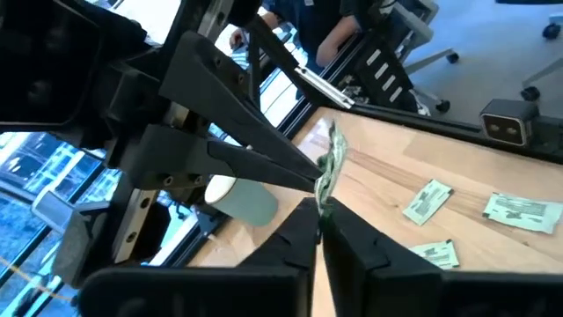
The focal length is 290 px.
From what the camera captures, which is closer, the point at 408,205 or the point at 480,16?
the point at 408,205

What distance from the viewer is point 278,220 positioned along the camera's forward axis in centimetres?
55.0

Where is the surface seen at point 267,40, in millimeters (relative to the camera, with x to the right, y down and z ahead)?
(-34, -257, 601)

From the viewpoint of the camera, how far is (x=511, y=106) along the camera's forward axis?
1.017ft

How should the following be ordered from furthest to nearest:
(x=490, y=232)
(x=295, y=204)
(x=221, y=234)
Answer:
(x=221, y=234), (x=295, y=204), (x=490, y=232)

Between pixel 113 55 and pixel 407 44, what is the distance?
4.915 feet

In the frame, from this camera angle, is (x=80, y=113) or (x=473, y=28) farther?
(x=473, y=28)

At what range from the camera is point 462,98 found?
1.499 metres

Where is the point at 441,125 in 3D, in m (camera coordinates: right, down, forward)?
(0.236, -0.054, 0.426)

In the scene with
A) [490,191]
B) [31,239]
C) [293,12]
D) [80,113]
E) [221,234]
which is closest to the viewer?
[80,113]

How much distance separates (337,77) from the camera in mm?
700

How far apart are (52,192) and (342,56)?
2.807 meters

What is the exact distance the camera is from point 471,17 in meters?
1.854

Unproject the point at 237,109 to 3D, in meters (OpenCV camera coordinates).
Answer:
(-0.021, -0.023, 0.125)

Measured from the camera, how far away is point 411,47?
137.8 cm

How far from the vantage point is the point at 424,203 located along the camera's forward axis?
0.370 m

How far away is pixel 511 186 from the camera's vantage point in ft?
1.036

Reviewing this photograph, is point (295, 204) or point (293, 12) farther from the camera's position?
point (293, 12)

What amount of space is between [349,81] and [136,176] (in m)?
0.667

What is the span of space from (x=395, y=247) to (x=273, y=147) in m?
0.073

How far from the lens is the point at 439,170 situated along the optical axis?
387 mm

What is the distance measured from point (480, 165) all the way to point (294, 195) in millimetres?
317

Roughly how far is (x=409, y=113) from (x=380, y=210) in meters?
0.184
